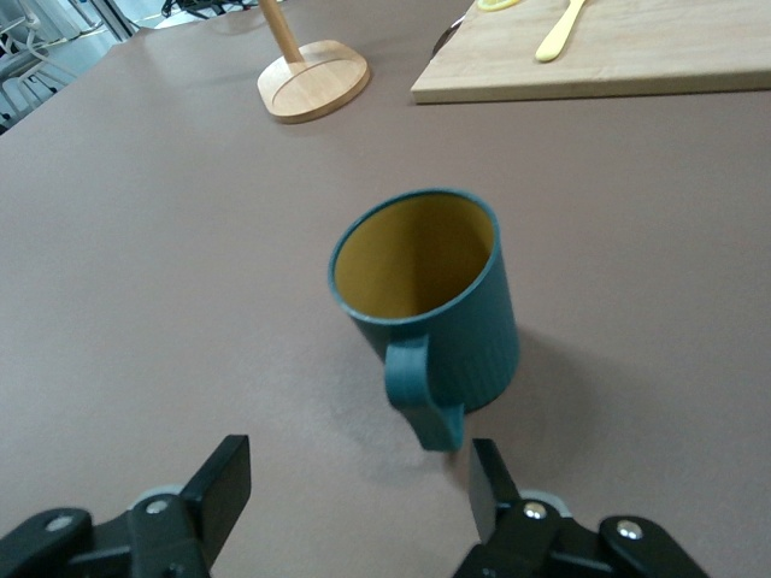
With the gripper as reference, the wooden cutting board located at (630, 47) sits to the right.
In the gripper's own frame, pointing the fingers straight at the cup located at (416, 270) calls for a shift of 2.6 centimetres right and 6.6 centimetres up.
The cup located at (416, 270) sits 13.8 centimetres from the gripper's fingertips.
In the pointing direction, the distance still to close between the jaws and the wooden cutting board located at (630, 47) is 25.8 centimetres.
